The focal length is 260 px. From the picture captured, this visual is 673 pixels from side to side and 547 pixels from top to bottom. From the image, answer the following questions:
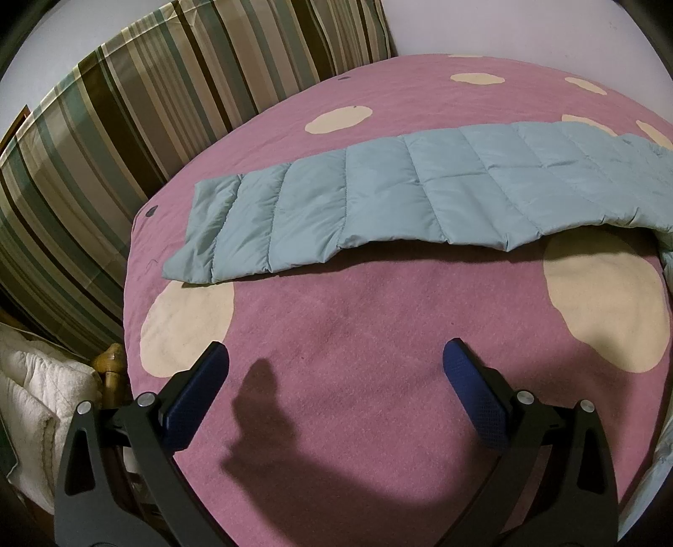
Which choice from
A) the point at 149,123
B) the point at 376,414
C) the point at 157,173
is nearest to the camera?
the point at 376,414

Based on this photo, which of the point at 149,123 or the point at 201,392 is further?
the point at 149,123

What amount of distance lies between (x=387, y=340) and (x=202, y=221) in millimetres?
183

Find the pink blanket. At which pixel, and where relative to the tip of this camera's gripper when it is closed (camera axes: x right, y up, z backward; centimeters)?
(379,337), offset (2.0, 0.6, 1.7)

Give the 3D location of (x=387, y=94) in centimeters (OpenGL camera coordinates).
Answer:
(8.6, 29.9, -35.2)

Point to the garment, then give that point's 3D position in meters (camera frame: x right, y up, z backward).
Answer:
[400,198], at (0.038, 0.044, -0.145)

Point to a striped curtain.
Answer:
(126,105)

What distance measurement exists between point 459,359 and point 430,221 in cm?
7.0

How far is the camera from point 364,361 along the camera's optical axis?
10.9cm

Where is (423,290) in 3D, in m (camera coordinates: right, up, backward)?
(0.043, -0.009, -0.121)

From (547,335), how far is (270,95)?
0.746 meters

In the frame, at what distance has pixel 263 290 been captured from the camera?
0.151 meters

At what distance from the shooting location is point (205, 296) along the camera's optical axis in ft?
0.545

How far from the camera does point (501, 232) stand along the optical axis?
0.353ft

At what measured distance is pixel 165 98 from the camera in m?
0.392

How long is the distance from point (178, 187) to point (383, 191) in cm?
41.7

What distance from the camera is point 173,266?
0.173 m

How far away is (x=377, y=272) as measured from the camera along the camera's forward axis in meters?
0.134

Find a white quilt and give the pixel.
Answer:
(34, 391)

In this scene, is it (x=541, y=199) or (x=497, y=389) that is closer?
(x=497, y=389)

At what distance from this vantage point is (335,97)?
0.423 meters
